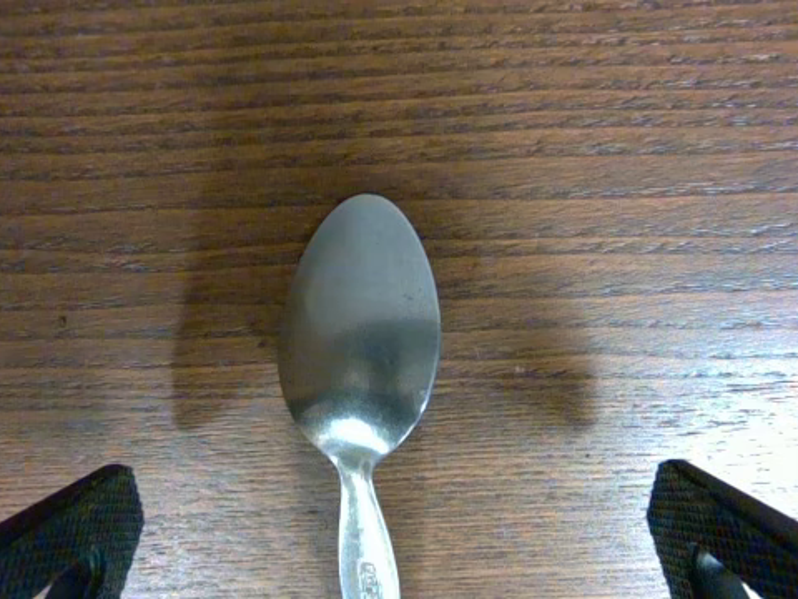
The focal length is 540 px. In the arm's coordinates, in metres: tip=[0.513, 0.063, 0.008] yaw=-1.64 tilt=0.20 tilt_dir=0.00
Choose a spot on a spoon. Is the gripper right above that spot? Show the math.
Spoon: pixel (361, 321)
Going straight down, the gripper lands at: (396, 446)
Gap right in the image ≈ -0.006 m
Gap up in the image ≈ 0.030 m
Image right, in the arm's axes = (cos(yaw), sin(yaw)) = (cos(-1.64), sin(-1.64)) = (-0.069, -0.998)
Image up, in the arm's axes = (-sin(yaw), cos(yaw)) = (0.998, -0.069)
Move = gap right · image right + gap up · image up = -0.006 · (-0.069, -0.998) + 0.030 · (0.998, -0.069) = (0.030, 0.004) m
Target = tip + move = (0.513, 0.063) + (0.030, 0.004) = (0.543, 0.067) m
Length of the move = √(0.030² + 0.004²) = 0.030 m
Lined up (within 0.02 m)? 0.030 ≥ 0.02, so no
